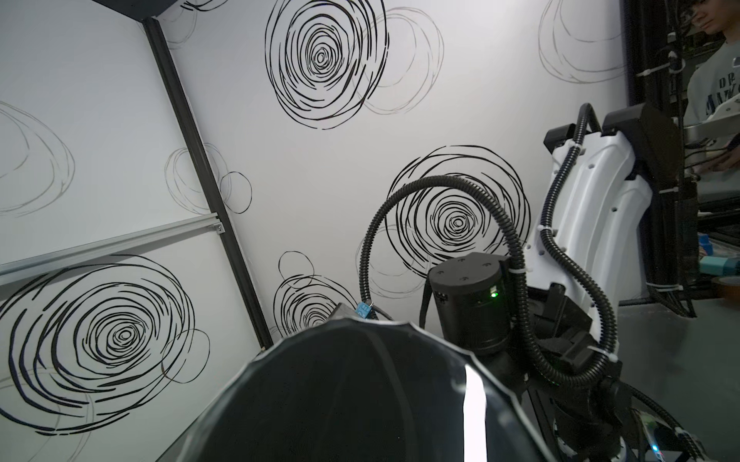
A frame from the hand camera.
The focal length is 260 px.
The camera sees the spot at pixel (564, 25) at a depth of 47.6 centimeters.
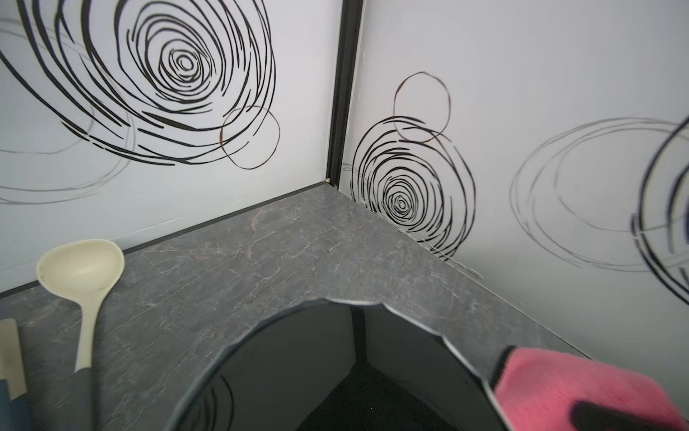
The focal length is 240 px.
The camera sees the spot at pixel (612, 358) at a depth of 36.5 centimeters.
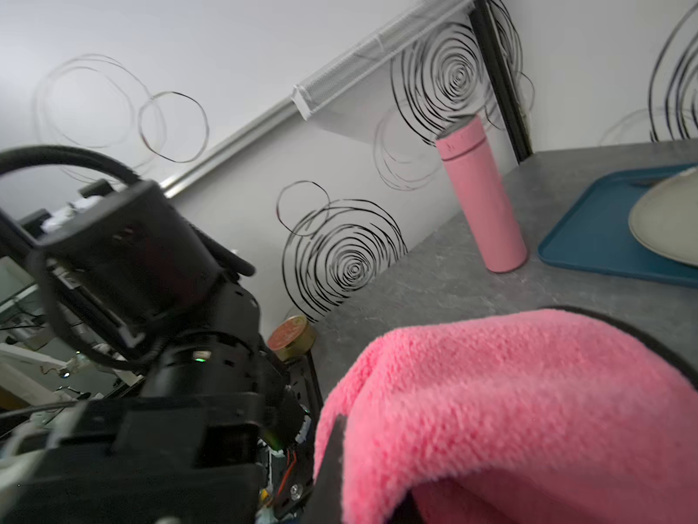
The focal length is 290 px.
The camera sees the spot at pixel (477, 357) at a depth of 7.5 centimeters.
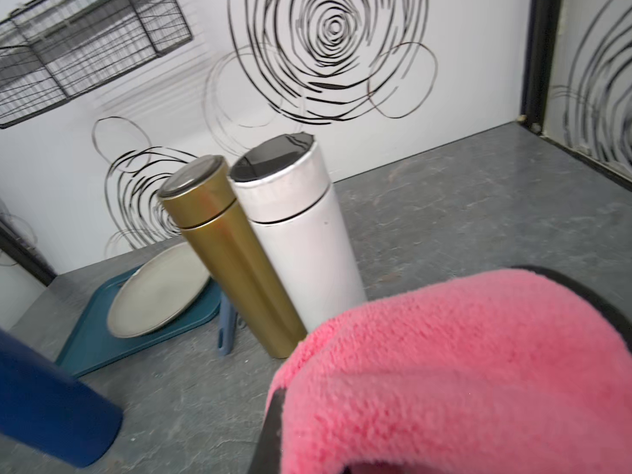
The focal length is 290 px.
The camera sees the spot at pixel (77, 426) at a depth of 29.7 centimeters.
